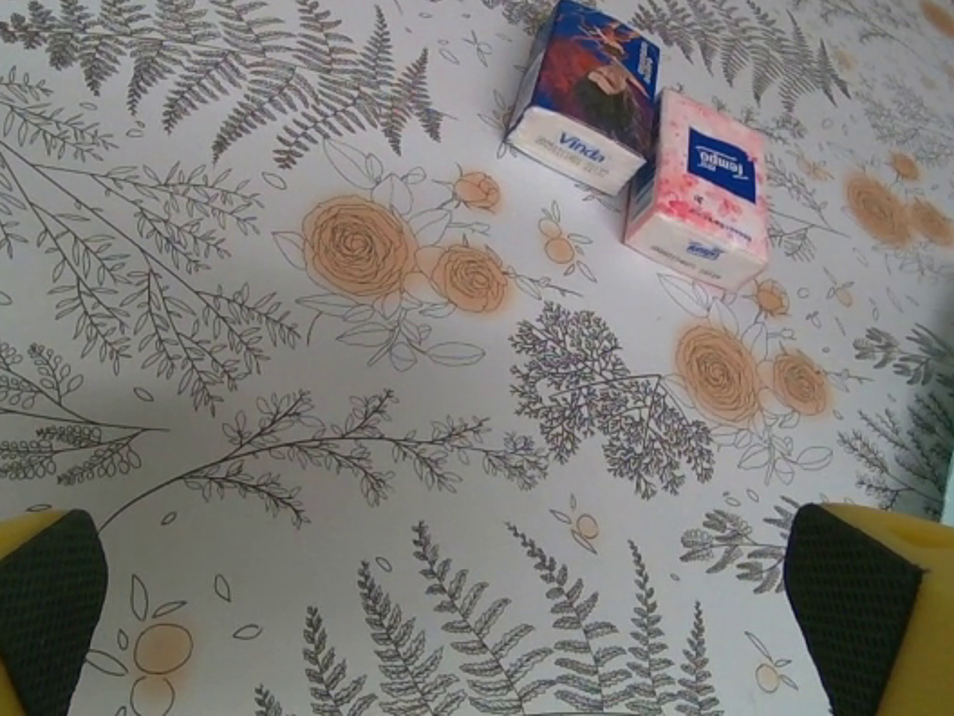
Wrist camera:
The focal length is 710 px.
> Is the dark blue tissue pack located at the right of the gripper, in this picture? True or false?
True.
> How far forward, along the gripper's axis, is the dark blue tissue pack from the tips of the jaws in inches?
7.9
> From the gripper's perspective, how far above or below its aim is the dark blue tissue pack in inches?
up: 0.4
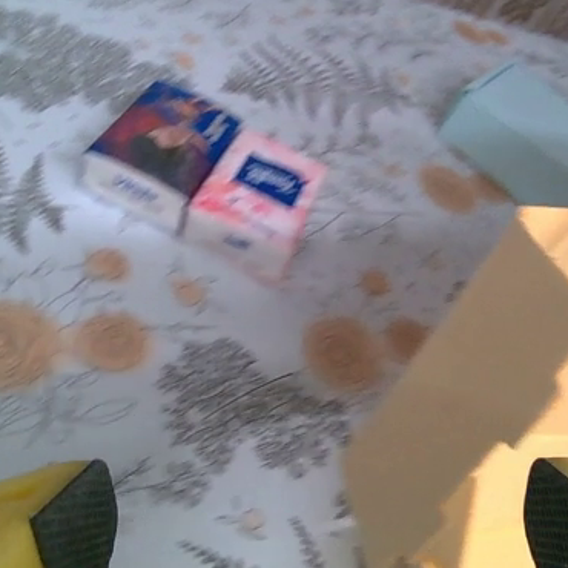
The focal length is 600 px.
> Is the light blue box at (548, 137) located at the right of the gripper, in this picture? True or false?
True.
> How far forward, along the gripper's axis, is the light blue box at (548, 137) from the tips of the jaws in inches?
13.9
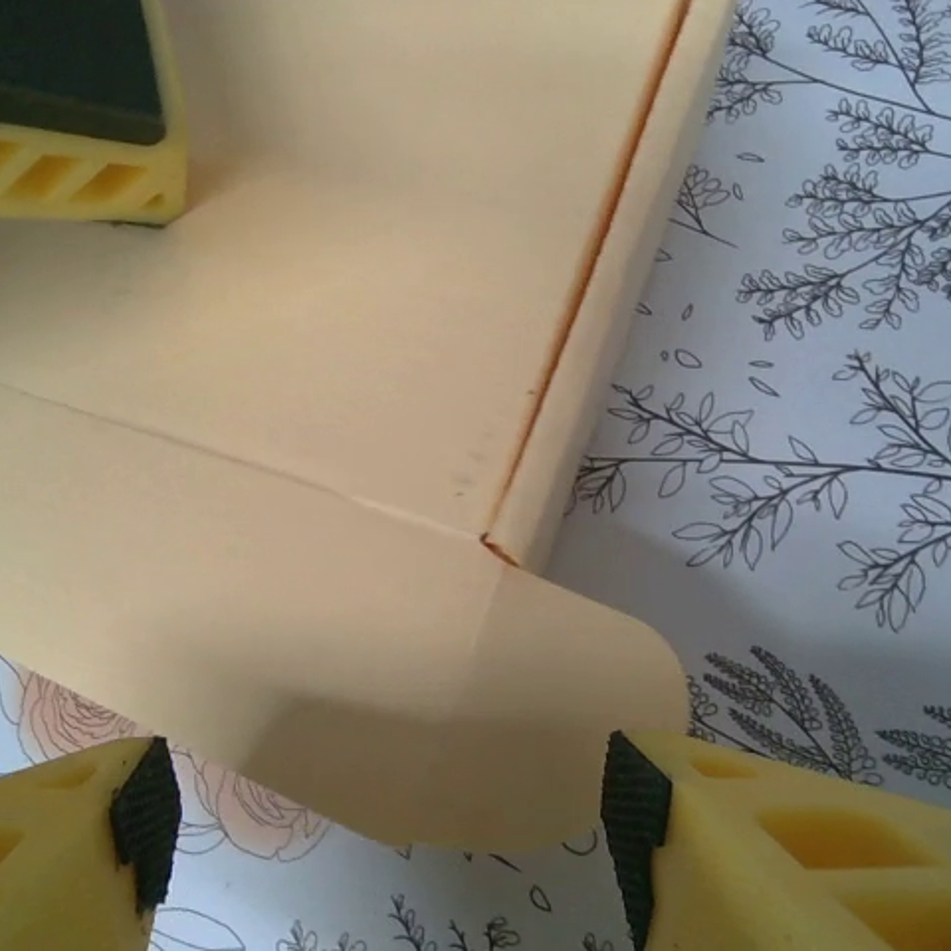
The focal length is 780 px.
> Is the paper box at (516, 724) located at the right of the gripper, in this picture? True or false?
True.
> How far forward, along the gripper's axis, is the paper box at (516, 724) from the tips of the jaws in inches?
0.4
